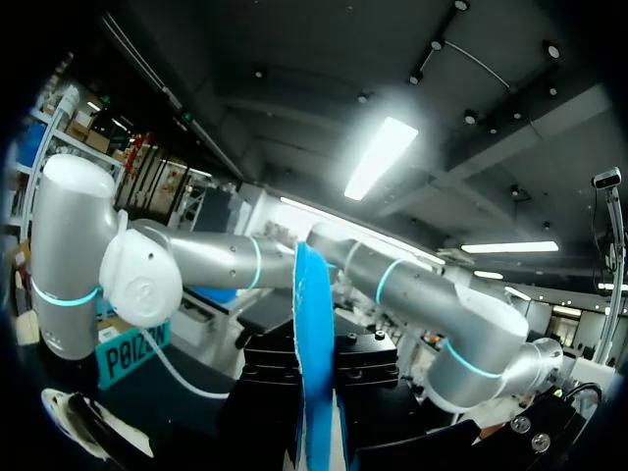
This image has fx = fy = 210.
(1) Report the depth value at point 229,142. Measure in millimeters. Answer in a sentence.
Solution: Relative to the camera, point 229,142 sits at a depth of 3806 mm.
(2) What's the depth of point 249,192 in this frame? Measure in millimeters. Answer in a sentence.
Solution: From the lens, point 249,192 is about 6474 mm away.
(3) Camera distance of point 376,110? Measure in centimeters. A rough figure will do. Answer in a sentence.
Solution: Along the camera's viewing axis, point 376,110 is 232 cm out.
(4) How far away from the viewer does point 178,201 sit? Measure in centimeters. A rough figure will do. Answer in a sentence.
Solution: Along the camera's viewing axis, point 178,201 is 367 cm out.
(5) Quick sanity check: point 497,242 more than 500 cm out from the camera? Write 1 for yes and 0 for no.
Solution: 0
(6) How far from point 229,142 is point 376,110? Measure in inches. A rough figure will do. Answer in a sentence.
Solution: The Euclidean distance from point 376,110 to point 229,142 measures 125 in.
